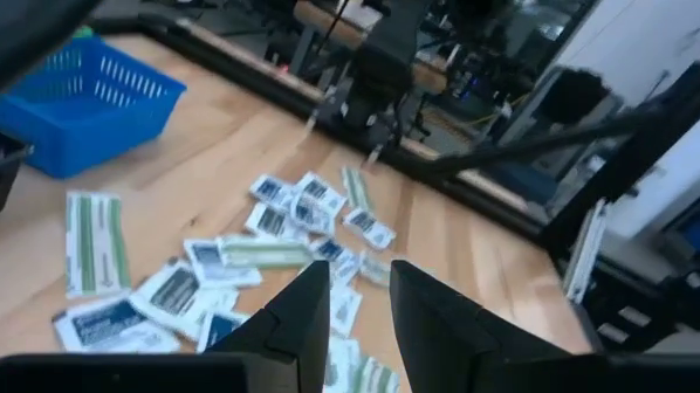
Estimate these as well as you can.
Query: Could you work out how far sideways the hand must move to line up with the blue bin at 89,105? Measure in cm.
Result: left: 24.8 cm
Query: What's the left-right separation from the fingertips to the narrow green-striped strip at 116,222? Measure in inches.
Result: left: 6.5 in
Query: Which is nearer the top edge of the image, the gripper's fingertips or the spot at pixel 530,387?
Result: the gripper's fingertips
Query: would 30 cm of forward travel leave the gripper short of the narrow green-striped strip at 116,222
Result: no
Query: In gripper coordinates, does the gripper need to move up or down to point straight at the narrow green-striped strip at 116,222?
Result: down
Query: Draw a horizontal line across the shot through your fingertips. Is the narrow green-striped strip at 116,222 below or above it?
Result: above
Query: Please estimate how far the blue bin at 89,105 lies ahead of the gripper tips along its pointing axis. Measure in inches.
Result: roughly 11.4 in
